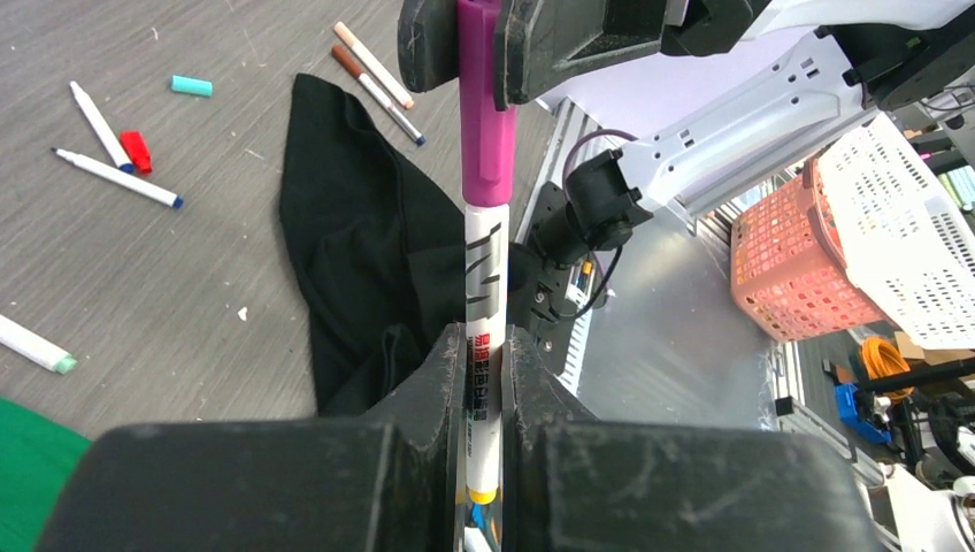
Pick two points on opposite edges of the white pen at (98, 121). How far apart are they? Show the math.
True size ≈ 8.6 cm
Edges: (73, 80), (129, 173)
Size in pixels = √((129 - 73)² + (173 - 80)²) = 109 px
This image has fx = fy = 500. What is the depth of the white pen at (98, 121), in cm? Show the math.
Distance from the camera = focal length × true size / size in pixels = 500 × 8.6 / 109 = 39.4 cm
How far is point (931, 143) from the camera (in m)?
0.880
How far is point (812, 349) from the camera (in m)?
2.787
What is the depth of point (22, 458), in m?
0.270
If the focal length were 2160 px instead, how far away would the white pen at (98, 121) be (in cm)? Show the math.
Distance from the camera = focal length × true size / size in pixels = 2160 × 8.6 / 109 = 170.4 cm
